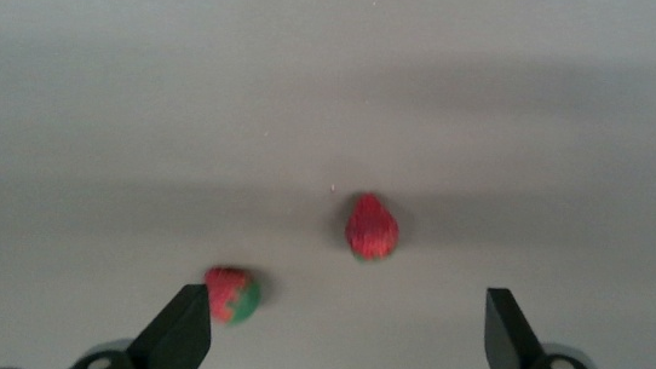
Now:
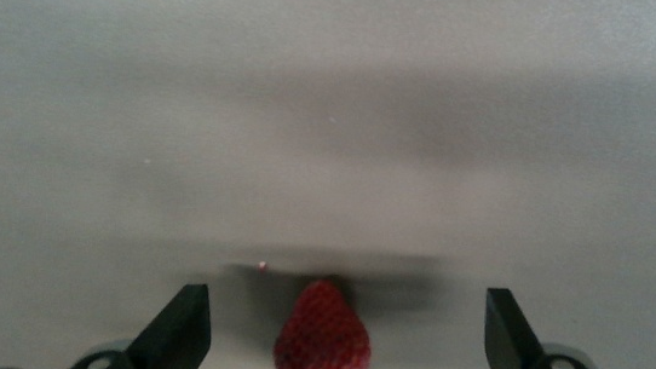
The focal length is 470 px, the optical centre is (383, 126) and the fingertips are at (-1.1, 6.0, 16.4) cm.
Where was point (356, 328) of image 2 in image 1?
[390, 217]
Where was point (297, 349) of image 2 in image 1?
[358, 227]
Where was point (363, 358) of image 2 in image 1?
[395, 232]
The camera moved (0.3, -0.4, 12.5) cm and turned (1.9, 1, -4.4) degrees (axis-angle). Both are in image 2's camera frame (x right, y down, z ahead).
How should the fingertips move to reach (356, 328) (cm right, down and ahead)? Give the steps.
Same point in image 1: (390, 217)
Lens distortion: small
Without the rotation = (390, 217) rotated by (-1.9, -1, 4.4) degrees = (374, 233)
Disparity in y = 233 - 328 = -95 px
Pixels from centre = 233 - 126 = 107 px
Depth = (focal length * move down - pixels from centre * move ahead) / disparity = (470 * (-0.4) - 107 * 12.5) / (-95) = (-188 - 1337.5) / (-95) = -1525.5 / (-95) = 16.1 cm
Right of the camera = (x - centre x) * depth / focal length = (356 - 383) * 16.1 / 470 = -0.9 cm
Down from the camera = (y - centre y) * depth / focal length = (328 - 126) * 16.1 / 470 = 6.9 cm
Offset = (right, down, depth) - fingertips = (-0.9, 6.9, 16.1) - (-1.1, 6.0, 16.4) = (0.2, 0.9, -0.3) cm
Between the fingers? yes
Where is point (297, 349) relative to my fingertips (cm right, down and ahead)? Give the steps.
Same point in image 1: (358, 227)
Lens distortion: small
Without the rotation = (358, 227) rotated by (-1.9, -1, 4.4) degrees = (341, 241)
Disparity in y = 241 - 349 = -108 px
Pixels from centre = 241 - 126 = 115 px
Depth = (focal length * move down - pixels from centre * move ahead) / disparity = (470 * (-0.4) - 115 * 12.5) / (-108) = (-188 - 1437.5) / (-108) = -1625.5 / (-108) = 15.1 cm
Right of the camera = (x - centre x) * depth / focal length = (297 - 383) * 15.1 / 470 = -2.8 cm
Down from the camera = (y - centre y) * depth / focal length = (349 - 126) * 15.1 / 470 = 7.2 cm
Offset = (right, down, depth) - fingertips = (-2.8, 7.2, 15.1) - (-1.1, 6.0, 16.4) = (-1.7, 1.2, -1.3) cm
Between the fingers? maybe
